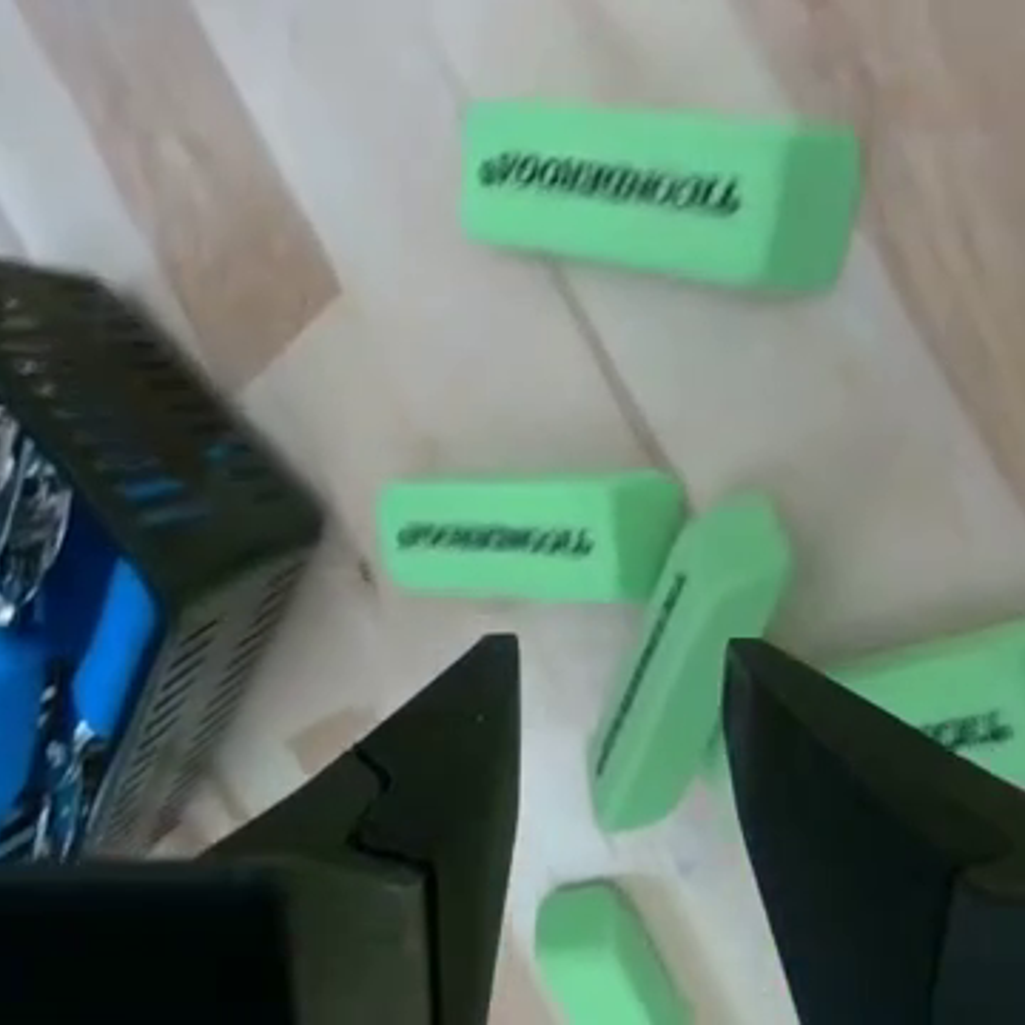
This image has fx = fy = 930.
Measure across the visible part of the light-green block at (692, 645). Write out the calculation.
True span: about 6.0 cm
Opposite edges: (605, 830), (763, 498)
Apparent span = sqrt((763 - 605)^2 + (830 - 498)^2) = 368 px
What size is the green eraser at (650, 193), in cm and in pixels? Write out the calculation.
True span: about 5.9 cm
Opposite edges: (465, 176), (854, 213)
Apparent span = sqrt((854 - 465)^2 + (213 - 176)^2) = 391 px
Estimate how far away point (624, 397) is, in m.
0.151
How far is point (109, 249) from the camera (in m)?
0.215
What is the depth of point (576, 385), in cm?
15.6
